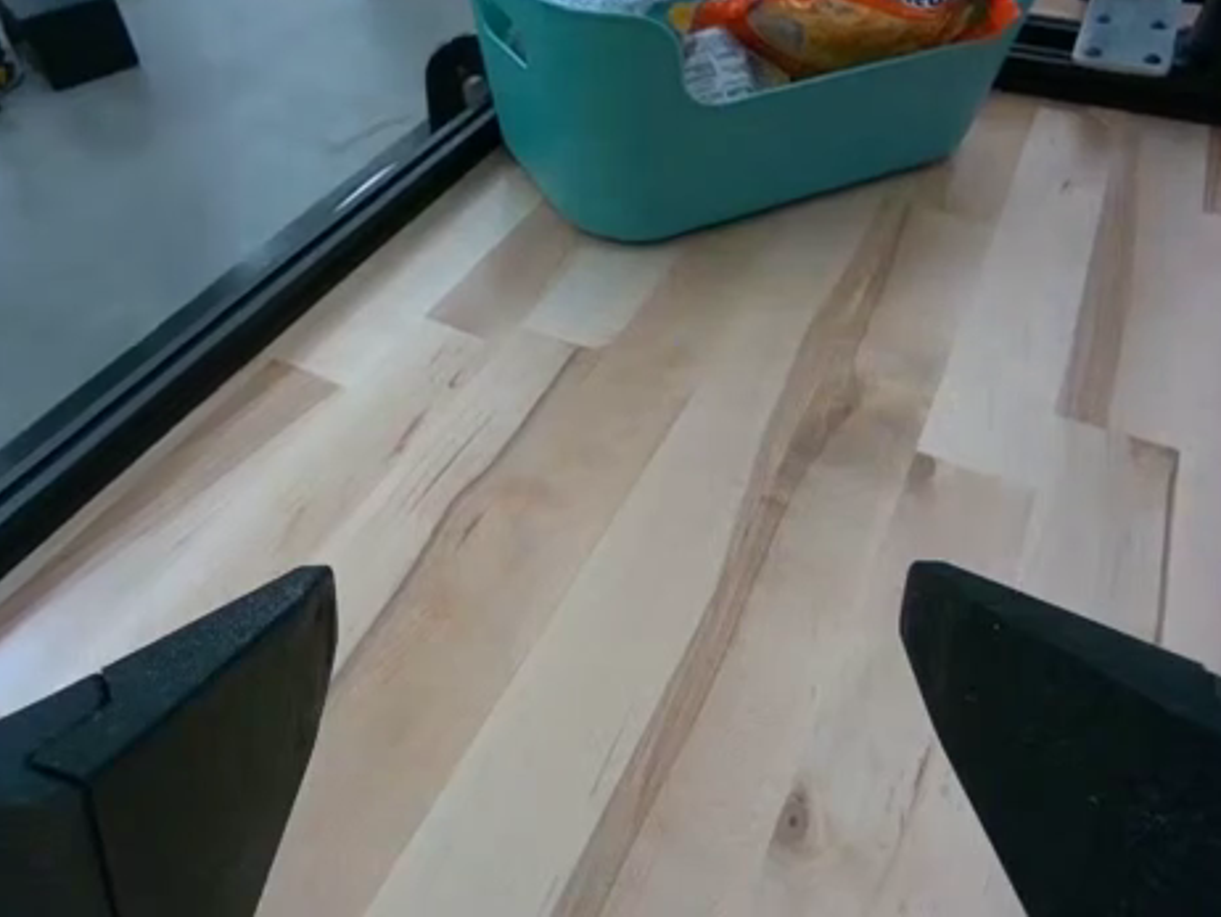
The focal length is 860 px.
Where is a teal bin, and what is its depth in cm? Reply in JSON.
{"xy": [656, 165], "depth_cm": 38.3}
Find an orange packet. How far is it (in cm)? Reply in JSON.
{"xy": [828, 17], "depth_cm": 37.8}
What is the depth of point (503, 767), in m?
0.252
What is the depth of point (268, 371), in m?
0.377
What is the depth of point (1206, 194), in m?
0.435
